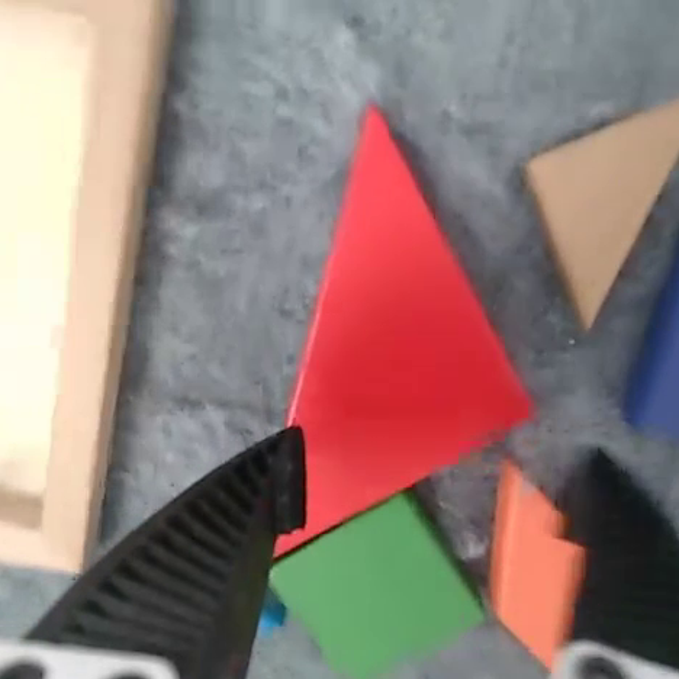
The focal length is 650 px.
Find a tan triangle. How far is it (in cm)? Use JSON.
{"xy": [595, 184], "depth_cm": 12.0}
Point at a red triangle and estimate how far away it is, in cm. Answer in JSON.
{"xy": [408, 383], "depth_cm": 13.1}
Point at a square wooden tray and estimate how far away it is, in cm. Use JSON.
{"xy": [18, 112], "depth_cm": 12.6}
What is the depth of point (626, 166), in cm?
11.9
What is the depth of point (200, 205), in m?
0.130
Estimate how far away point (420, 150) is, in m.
0.126
